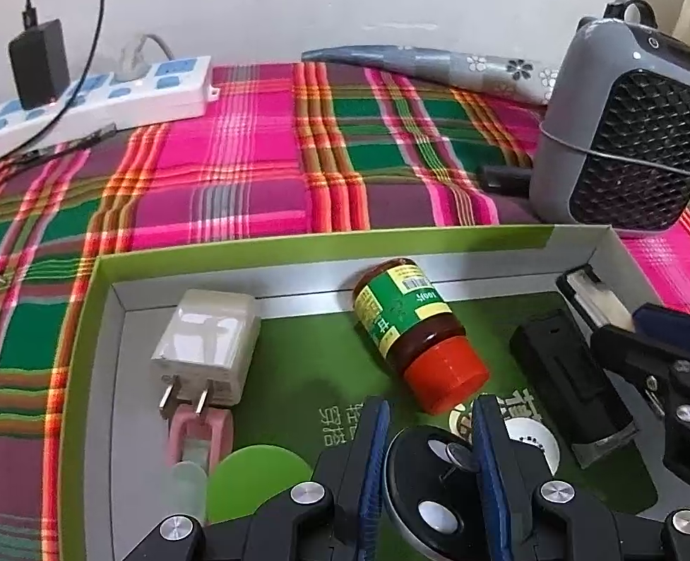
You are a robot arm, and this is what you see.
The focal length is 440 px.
Operator: How far is the jar at 410,326 from me, looking through this camera?
[A] 0.15 metres
[B] 0.05 metres
[C] 0.08 metres
Robot: A
Operator: How far is the spot at 81,371 from me, looking through this camera?
[A] 0.13 metres
[B] 0.07 metres
Robot: A
Operator: How far is the white charger at 209,347 from me, looking through this camera?
[A] 0.45 metres
[B] 0.25 metres
[C] 0.14 metres
Robot: C
Operator: How far is the black disc at 428,495 from me, looking through this camera?
[A] 0.10 metres
[B] 0.06 metres
Robot: A
